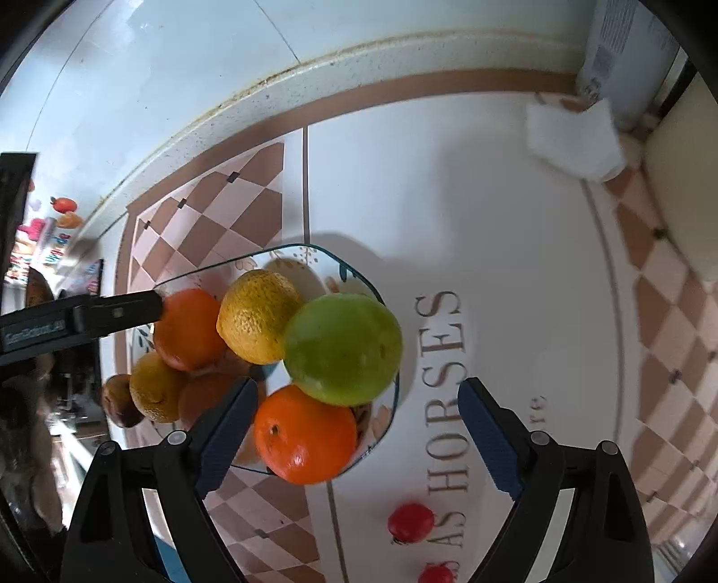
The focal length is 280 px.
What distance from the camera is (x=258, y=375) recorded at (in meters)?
0.196

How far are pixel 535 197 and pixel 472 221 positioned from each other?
0.055 m

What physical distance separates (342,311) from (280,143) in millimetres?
202

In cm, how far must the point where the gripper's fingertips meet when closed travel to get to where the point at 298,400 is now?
3.5

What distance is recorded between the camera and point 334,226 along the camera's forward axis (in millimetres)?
199

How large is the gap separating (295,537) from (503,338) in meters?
0.244

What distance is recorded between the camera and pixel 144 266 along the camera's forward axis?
0.899ft

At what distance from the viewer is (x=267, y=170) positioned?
0.742ft

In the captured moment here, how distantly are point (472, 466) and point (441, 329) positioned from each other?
0.323 feet

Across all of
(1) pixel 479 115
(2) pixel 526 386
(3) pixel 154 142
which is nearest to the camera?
(2) pixel 526 386

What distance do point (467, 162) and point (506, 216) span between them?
0.166 feet

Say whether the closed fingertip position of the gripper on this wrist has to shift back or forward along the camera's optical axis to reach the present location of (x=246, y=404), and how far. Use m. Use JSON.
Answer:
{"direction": "back", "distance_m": 0.031}

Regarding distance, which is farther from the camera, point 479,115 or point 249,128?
point 249,128

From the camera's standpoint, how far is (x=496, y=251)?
0.535 feet

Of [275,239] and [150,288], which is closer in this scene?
[275,239]

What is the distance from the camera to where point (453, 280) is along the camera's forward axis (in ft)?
0.558

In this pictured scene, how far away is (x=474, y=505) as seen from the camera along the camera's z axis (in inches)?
5.74

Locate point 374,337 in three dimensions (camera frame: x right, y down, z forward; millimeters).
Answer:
(8, 14, 116)

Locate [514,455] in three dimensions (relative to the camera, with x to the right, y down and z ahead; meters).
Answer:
(0.046, 0.044, 0.062)

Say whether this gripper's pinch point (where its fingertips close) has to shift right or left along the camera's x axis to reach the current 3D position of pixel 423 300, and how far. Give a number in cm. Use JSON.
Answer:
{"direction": "right", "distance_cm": 4.2}

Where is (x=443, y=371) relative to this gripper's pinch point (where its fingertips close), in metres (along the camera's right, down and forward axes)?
(0.054, 0.006, 0.037)

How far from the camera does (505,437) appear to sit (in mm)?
69

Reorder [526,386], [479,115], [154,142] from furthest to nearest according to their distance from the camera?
[154,142]
[479,115]
[526,386]

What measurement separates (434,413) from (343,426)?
0.213ft

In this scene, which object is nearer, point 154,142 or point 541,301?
point 541,301

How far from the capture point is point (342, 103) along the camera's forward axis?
8.31 inches

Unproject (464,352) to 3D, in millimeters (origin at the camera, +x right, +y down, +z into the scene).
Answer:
(68, 30, 163)
